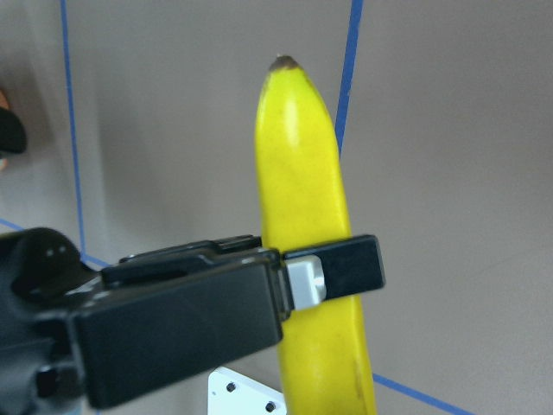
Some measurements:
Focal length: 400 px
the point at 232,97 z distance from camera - 43.1 cm.
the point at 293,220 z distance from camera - 15.4 cm.
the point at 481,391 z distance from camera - 38.1 cm.
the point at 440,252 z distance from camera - 36.6 cm.
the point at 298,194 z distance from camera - 15.4 cm.
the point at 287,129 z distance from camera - 15.2 cm.
